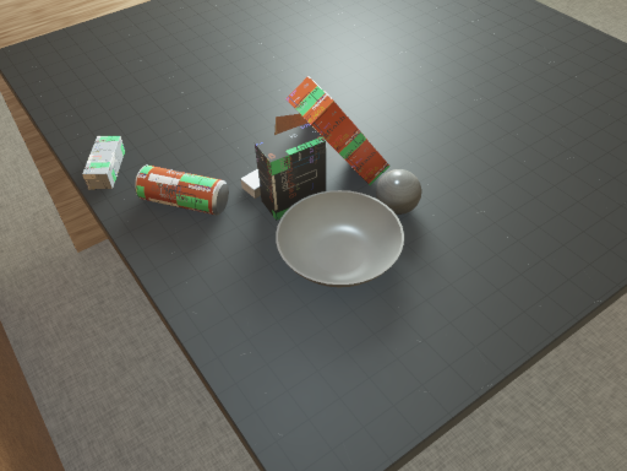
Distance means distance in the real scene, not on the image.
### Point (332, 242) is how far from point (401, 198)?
11.6 cm

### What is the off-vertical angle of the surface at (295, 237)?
48°

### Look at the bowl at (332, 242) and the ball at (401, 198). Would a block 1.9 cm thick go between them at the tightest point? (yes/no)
no

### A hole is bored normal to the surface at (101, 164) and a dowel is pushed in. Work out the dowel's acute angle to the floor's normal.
0°

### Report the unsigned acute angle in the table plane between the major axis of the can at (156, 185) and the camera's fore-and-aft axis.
71°

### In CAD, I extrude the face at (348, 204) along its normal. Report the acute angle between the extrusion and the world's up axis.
54°

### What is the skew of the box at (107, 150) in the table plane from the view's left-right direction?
90°

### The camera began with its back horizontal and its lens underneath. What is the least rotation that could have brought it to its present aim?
43°

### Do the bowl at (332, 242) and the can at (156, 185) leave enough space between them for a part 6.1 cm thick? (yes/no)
yes

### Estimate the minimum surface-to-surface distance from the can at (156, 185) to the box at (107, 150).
5.8 cm

